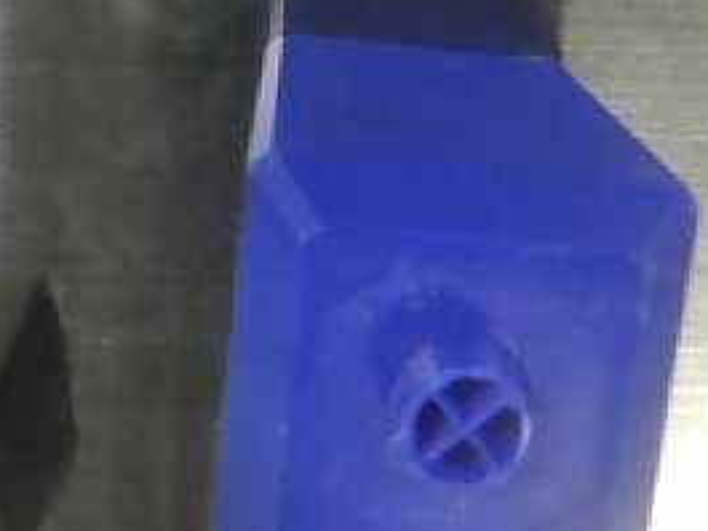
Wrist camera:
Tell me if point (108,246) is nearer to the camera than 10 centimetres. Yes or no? No
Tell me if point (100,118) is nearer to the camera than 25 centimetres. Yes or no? Yes
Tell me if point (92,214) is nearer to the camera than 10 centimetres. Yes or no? No
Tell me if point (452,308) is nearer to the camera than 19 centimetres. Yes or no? Yes
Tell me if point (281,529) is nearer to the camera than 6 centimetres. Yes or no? No
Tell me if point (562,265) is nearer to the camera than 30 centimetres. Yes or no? Yes
